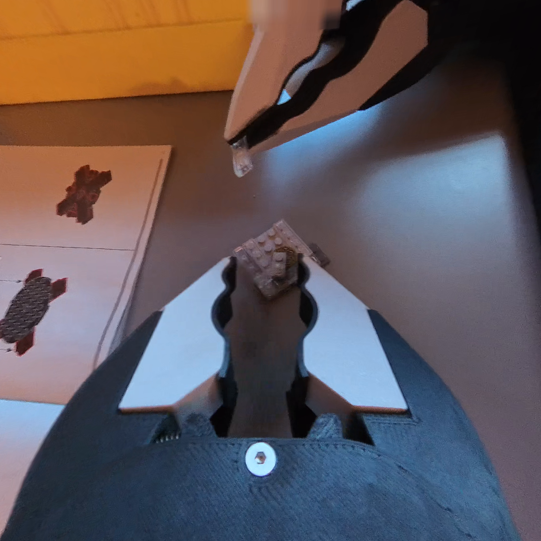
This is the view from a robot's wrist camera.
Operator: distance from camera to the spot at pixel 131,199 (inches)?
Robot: 7.7 in
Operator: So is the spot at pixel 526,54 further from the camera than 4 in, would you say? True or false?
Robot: True
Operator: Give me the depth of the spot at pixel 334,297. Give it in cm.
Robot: 10.0 cm
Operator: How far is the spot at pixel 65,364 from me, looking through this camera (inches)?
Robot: 5.8 in
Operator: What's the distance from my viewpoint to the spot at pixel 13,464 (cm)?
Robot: 12.2 cm
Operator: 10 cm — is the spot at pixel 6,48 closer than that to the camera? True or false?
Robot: False
